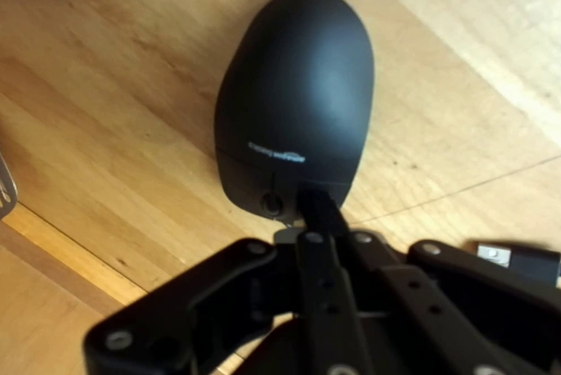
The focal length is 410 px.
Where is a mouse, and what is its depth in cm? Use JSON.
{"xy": [297, 85], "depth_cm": 14.1}
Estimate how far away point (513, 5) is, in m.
0.127
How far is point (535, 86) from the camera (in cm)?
13.9
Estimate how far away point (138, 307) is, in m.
0.095
